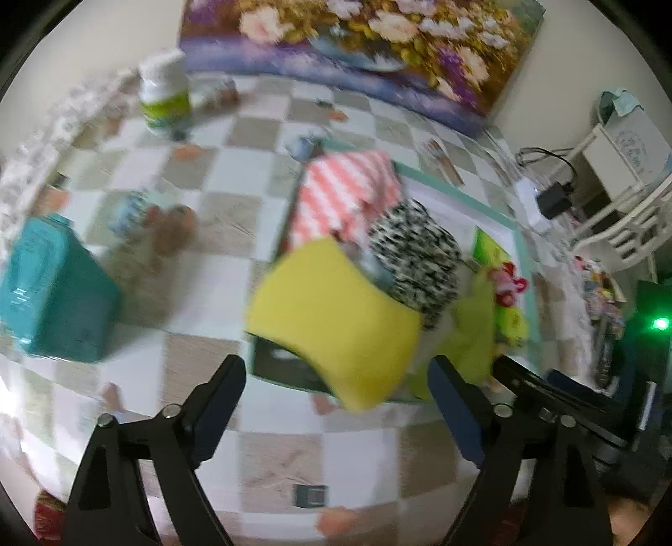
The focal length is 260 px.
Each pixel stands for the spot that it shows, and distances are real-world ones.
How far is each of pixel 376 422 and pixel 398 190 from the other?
0.666 ft

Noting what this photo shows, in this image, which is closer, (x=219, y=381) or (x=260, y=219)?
(x=219, y=381)

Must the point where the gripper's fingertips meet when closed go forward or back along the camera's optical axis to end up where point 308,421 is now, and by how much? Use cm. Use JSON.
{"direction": "forward", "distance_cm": 4.2}

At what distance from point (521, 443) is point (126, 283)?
10.44 inches

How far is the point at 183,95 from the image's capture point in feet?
0.625

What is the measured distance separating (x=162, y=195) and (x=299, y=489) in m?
0.285

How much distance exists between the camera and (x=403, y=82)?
1.101 ft

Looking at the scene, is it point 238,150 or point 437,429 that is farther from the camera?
point 238,150

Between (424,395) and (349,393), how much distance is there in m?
0.101

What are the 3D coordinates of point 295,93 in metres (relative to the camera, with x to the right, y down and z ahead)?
(-0.060, -0.297, 0.307)

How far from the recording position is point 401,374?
0.150 m

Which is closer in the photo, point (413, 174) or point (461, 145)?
point (413, 174)

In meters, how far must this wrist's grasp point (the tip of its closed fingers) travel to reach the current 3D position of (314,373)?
0.057

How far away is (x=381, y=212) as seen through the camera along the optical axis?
194 millimetres

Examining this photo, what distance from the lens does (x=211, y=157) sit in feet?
0.755

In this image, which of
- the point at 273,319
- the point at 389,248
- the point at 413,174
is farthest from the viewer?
the point at 413,174

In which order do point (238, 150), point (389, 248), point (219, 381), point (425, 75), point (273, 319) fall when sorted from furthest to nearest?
point (425, 75) > point (238, 150) > point (389, 248) > point (273, 319) > point (219, 381)

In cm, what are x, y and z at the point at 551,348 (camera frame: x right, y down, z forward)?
(33.3, 9.3, 28.4)

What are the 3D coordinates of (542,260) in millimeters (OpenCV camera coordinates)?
(368, -50, 347)

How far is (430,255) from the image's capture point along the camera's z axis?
178 mm

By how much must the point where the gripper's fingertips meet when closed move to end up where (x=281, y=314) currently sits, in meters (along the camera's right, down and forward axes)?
(-0.029, -0.021, 0.006)

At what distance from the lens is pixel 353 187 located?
0.187 metres

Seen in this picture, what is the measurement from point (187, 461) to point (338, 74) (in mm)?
498

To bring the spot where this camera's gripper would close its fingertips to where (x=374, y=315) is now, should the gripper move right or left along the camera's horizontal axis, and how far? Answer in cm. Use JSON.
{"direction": "right", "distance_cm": 2.4}

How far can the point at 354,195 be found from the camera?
185mm

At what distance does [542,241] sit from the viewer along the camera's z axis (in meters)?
0.371

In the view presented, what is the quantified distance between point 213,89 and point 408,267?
38.6 cm
